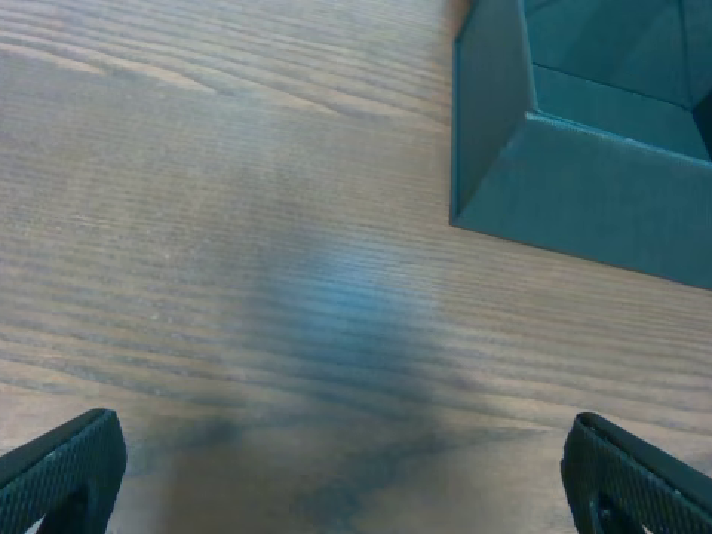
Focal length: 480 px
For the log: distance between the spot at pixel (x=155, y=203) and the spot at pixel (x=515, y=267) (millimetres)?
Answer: Around 185 mm.
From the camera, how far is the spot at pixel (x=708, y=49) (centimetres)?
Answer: It's roughly 33.7 cm from the lens.
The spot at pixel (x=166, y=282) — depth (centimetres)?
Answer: Approximately 20.7 cm.
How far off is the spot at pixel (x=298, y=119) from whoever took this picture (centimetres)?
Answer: Estimated at 28.0 cm.
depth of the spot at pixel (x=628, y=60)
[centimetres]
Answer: Looks like 35.0 cm.
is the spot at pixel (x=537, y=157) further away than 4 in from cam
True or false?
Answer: true
